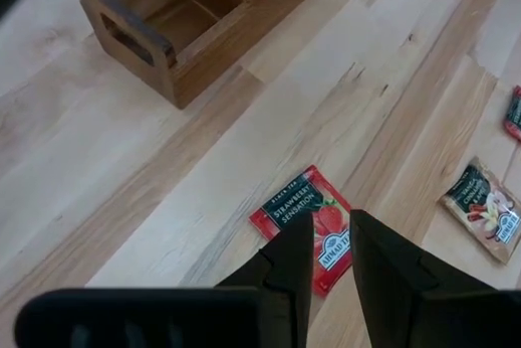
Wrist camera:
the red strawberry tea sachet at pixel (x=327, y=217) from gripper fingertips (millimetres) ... 135
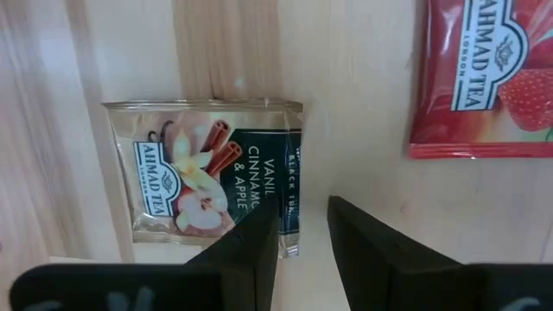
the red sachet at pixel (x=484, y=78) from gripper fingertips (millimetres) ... 72
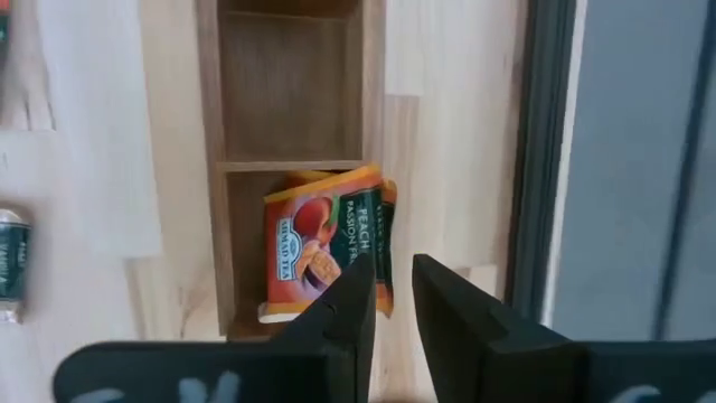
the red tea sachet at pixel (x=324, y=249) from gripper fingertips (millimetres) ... 71
